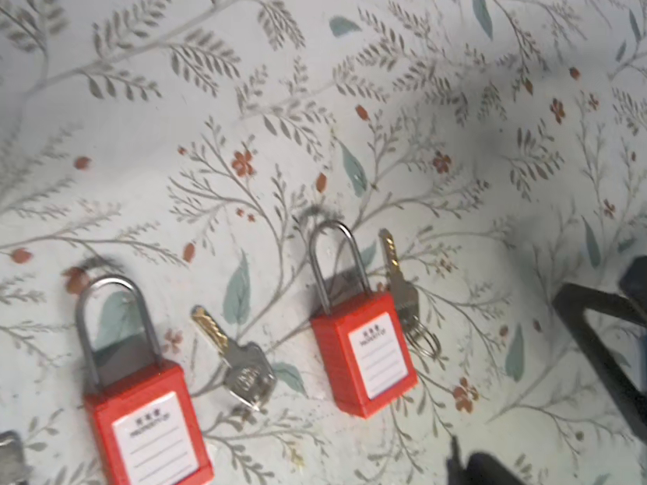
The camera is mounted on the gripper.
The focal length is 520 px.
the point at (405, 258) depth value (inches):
12.5
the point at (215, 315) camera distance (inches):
9.6
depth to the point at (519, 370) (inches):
14.5
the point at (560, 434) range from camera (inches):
15.1
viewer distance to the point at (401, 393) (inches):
11.0
